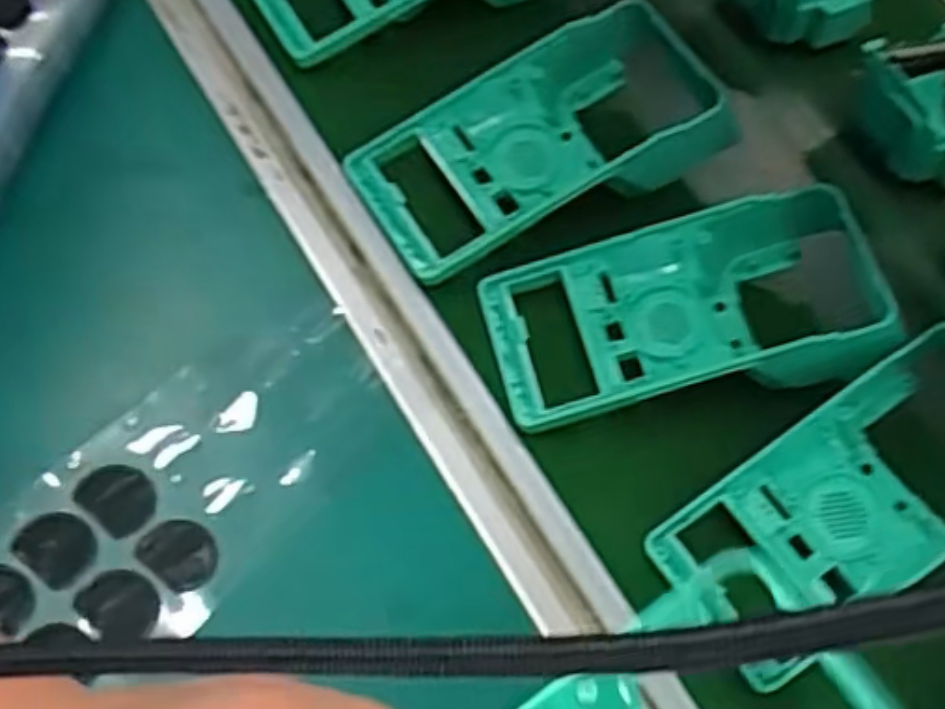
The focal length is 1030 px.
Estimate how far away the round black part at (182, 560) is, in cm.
40.6
